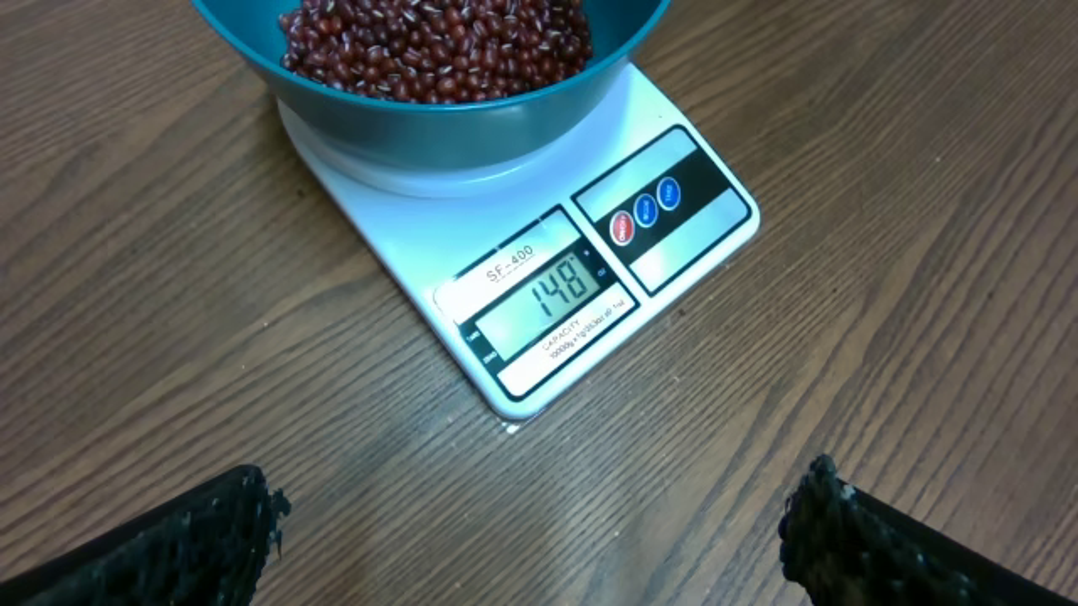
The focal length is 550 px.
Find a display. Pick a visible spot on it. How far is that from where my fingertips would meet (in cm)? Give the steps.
Where the fingertips would meet: at (536, 497), depth ≈ 9.5 cm
Display: at (544, 300), depth ≈ 22.4 cm
Forward = object depth - fingertip depth = 22.4 - 9.5 = 12.9 cm
Right of the fingertips ≈ 0.2 cm
Down from the fingertips ≈ -3.5 cm
Straight-line distance = √(forward² + right² + down²) = √(12.9² + 0.2² + (-3.5)²) = 13.4 cm
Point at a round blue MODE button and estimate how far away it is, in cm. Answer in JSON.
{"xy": [667, 186], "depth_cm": 24.6}
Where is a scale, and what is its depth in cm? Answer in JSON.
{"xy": [541, 249], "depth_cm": 22.9}
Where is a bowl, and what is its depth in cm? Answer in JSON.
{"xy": [416, 137], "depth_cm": 16.9}
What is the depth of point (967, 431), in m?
0.242
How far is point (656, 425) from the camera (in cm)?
23.0
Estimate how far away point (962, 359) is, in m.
0.253
